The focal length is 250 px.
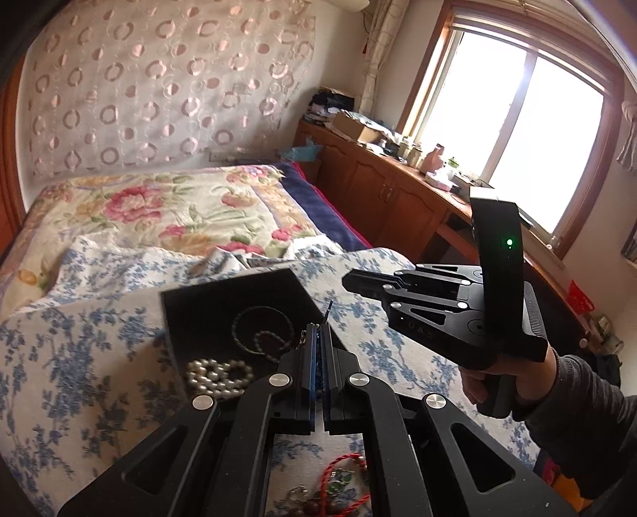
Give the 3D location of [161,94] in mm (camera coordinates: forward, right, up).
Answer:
(1101, -1095, 1230)

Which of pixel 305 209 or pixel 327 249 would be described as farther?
pixel 305 209

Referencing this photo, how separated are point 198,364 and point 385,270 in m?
0.311

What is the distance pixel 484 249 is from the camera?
114mm

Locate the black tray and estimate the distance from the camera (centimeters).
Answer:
(223, 306), 21.6 centimeters

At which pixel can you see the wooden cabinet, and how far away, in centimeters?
(378, 187), 146.3 centimeters

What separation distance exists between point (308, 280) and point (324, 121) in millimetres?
1918

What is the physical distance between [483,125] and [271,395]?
193.9 cm

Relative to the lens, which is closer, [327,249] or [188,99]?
[327,249]

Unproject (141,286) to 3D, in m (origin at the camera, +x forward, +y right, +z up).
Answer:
(0.460, -0.408, -0.037)

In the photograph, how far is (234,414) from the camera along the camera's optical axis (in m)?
0.067

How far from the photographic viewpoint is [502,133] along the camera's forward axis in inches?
43.04

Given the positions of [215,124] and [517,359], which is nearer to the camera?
[517,359]

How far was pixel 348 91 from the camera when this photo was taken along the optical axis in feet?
5.871

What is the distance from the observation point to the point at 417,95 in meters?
1.414

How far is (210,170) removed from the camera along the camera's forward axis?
1.084 m

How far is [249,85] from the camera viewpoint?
142.1cm

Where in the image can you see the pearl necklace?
[219,376]

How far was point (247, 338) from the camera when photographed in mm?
227
